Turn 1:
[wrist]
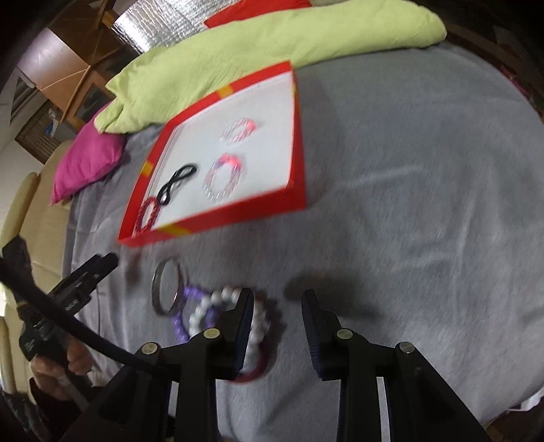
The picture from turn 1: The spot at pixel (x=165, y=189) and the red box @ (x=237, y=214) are 14.8 centimetres apart.
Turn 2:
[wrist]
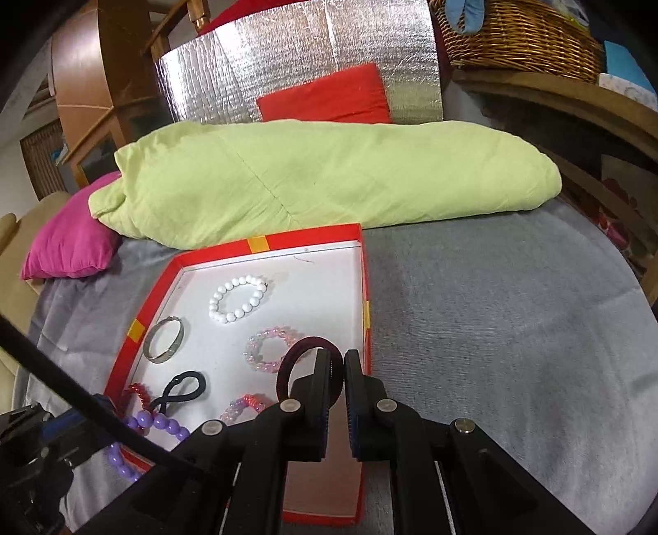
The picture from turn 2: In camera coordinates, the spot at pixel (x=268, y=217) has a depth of 32.7 centimetres.
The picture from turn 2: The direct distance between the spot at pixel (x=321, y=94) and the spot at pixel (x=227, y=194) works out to 57.1 centimetres.
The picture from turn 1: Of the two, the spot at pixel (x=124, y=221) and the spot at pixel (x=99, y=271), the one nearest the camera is the spot at pixel (x=99, y=271).
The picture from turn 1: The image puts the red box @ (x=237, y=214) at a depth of 16.5 centimetres.
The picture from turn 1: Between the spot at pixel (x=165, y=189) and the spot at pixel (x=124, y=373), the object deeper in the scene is the spot at pixel (x=165, y=189).
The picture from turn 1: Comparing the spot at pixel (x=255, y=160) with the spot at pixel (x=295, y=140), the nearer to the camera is the spot at pixel (x=295, y=140).
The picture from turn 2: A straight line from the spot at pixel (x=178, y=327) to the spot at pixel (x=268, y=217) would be 18.5 centimetres long.
